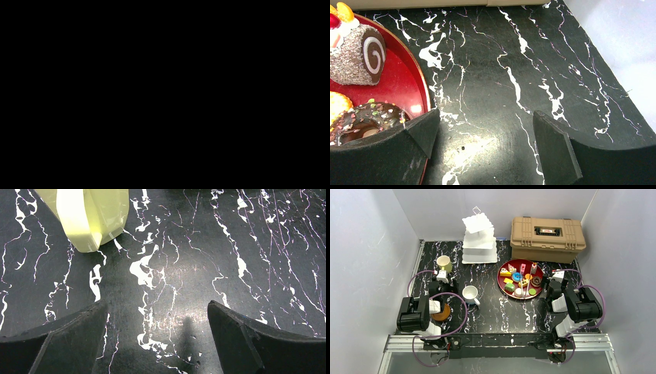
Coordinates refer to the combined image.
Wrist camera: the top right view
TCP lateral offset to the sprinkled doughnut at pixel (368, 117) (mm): 96 to the left
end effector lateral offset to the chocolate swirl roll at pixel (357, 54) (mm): 115 to the left
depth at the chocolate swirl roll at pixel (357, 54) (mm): 149
